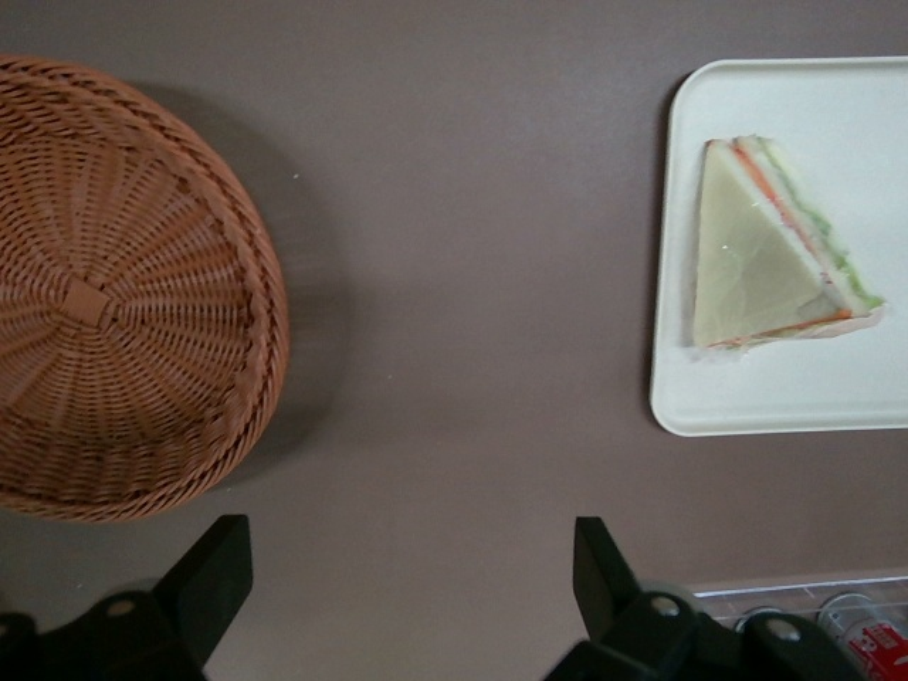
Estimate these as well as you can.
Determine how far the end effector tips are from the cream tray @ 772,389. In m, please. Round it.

Approximately 0.37m.

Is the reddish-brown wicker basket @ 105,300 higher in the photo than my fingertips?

Yes.

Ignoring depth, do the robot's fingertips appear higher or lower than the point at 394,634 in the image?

The robot's fingertips are higher in the image.

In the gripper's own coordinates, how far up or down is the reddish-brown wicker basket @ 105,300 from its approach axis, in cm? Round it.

The gripper should go 5cm up.

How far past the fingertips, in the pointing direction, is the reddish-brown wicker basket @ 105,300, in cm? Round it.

Estimated 22cm.

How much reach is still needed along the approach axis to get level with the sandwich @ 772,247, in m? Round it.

Approx. 0.18m.

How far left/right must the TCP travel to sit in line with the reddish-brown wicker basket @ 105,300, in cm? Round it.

Roughly 23cm left.

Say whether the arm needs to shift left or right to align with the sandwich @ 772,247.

Right, I think.

